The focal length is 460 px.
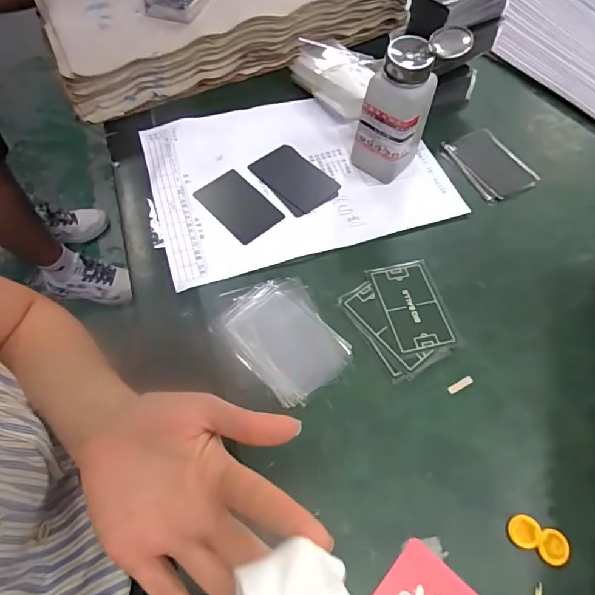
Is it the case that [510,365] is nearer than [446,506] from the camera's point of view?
No

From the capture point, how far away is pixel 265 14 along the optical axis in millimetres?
495

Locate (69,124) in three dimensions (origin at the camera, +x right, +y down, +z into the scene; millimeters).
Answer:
(-780, -592, 1519)

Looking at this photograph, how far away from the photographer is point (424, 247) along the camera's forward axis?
43.6 cm

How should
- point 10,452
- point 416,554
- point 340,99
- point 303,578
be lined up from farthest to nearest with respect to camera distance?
1. point 340,99
2. point 416,554
3. point 10,452
4. point 303,578

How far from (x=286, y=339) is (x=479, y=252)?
0.204 meters

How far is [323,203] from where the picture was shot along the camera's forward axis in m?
0.458

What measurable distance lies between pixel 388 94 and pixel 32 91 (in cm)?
169.4

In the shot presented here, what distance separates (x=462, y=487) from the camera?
13.33 inches

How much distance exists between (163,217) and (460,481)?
0.343m

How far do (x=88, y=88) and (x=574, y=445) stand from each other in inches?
21.77

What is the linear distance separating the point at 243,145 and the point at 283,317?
0.701 feet

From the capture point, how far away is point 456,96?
534mm

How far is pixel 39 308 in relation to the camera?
39.3 centimetres

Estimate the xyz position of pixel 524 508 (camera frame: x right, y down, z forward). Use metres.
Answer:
(0.159, 0.148, 0.331)

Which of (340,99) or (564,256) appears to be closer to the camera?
(564,256)

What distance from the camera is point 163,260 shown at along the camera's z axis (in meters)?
0.426

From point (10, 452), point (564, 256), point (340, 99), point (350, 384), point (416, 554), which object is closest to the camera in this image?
point (10, 452)

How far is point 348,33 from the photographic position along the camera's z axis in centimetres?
56.7

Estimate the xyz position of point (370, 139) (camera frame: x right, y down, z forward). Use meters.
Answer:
(0.071, -0.154, 0.443)

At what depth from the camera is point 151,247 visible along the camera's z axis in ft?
1.426

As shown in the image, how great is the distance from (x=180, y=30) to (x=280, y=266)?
0.291 meters

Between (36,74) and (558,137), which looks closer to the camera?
(558,137)
